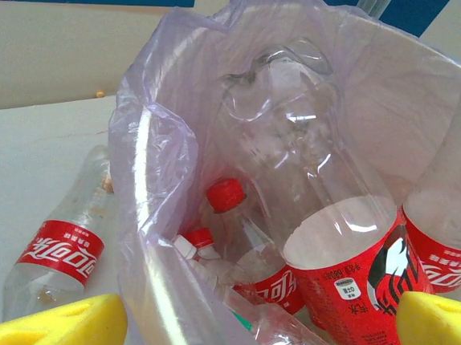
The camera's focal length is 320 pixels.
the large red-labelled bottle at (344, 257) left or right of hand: right
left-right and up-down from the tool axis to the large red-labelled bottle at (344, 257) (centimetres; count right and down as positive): (4.3, 2.7)
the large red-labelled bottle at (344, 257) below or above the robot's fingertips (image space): above
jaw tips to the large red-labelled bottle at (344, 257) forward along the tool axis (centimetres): 6.1
